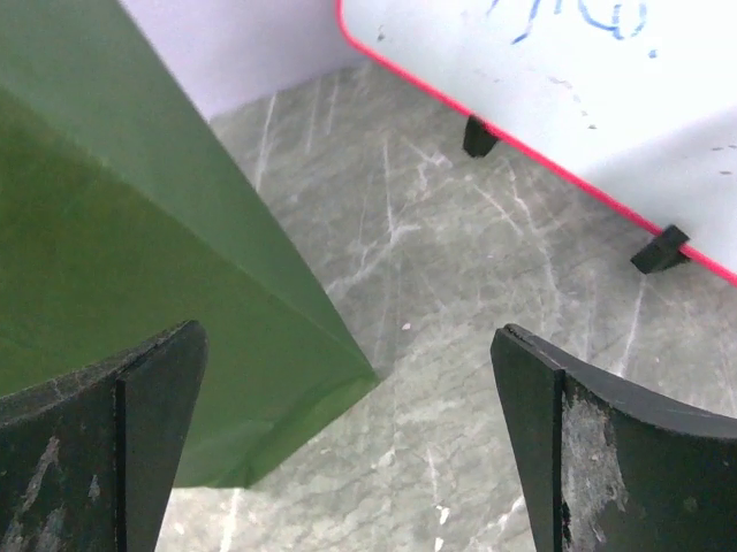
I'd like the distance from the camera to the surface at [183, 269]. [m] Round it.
approx. 0.16 m
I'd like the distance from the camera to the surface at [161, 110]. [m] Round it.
approx. 0.21 m
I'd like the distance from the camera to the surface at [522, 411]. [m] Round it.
approx. 0.12 m
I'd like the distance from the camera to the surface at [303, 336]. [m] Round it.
approx. 0.23 m
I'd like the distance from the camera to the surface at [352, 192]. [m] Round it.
approx. 0.40 m
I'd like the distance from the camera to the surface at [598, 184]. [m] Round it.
approx. 0.31 m
